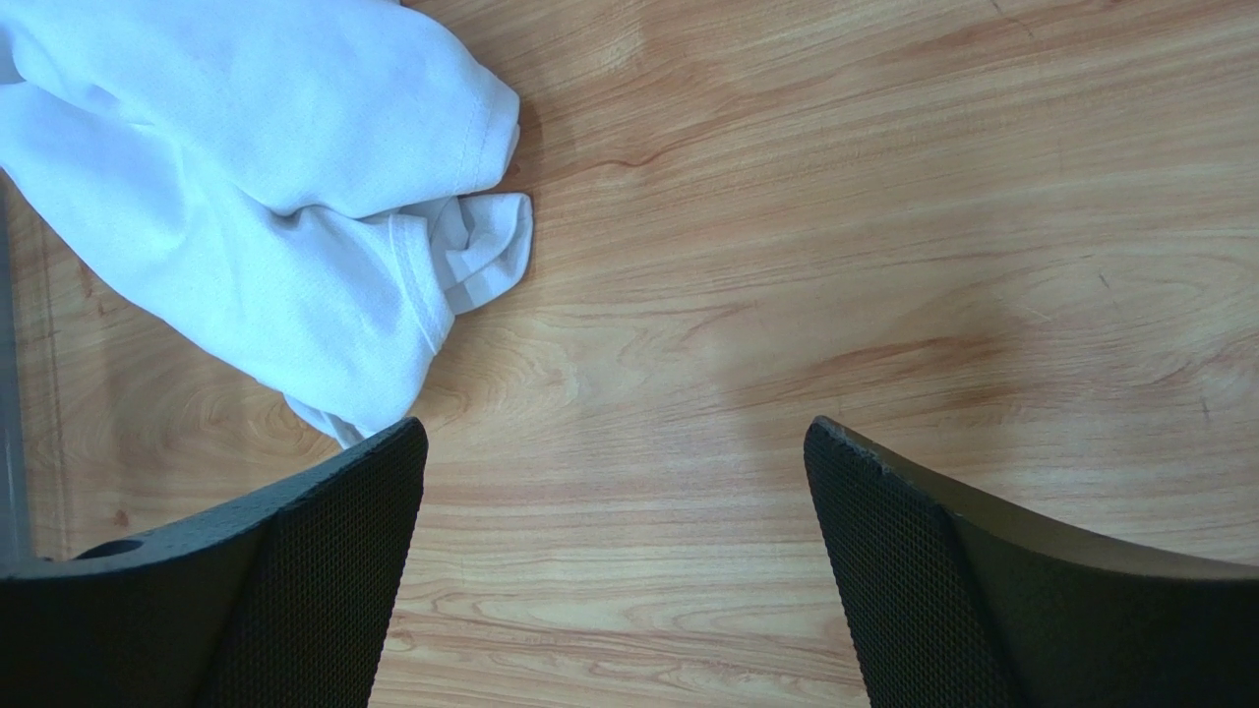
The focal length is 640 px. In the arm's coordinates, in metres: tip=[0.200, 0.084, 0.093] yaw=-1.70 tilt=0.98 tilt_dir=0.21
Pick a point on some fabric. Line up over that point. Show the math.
Fabric: at (247, 139)
Going straight down, the gripper lands at: (729, 404)
Gap right in the picture ≈ -0.159 m
Gap up in the picture ≈ 0.098 m
Picture right, in the arm's axes = (cos(yaw), sin(yaw)) = (cos(-1.70), sin(-1.70)) = (-0.129, -0.992)
Picture up, in the arm's axes = (-sin(yaw), cos(yaw)) = (0.992, -0.129)
Move = gap right × picture right + gap up × picture up = -0.159 × (-0.129, -0.992) + 0.098 × (0.992, -0.129) = (0.118, 0.145) m
New position = tip + move = (0.200, 0.084) + (0.118, 0.145) = (0.318, 0.229) m
Distance to move = √(0.118² + 0.145²) = 0.187 m
Lined up before moving (within 0.02 m)? 0.187 ≥ 0.02, so no
